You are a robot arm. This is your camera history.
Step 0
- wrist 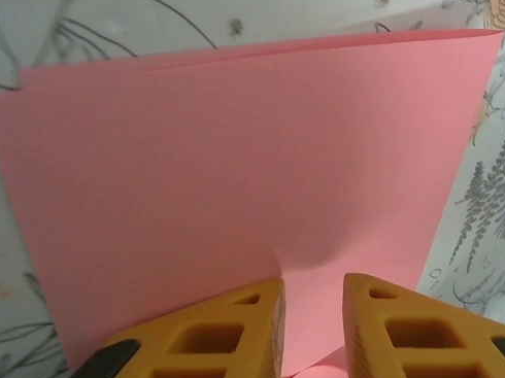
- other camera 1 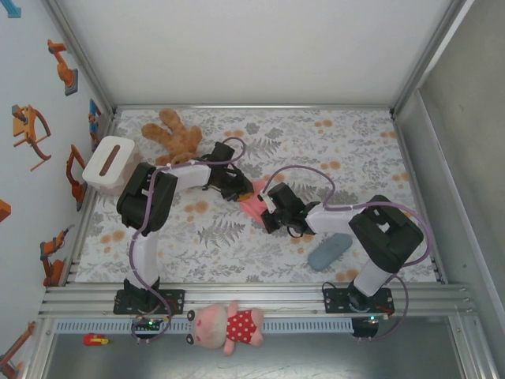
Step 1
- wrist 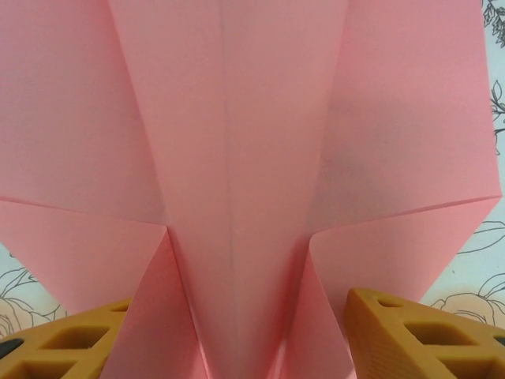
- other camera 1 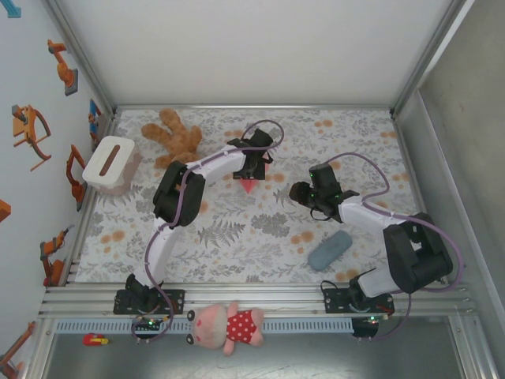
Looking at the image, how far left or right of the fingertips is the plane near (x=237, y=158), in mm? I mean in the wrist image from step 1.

5 millimeters left.

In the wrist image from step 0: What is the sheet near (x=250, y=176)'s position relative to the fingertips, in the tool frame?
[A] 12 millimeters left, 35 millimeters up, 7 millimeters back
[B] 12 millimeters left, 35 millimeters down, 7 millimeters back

[A]

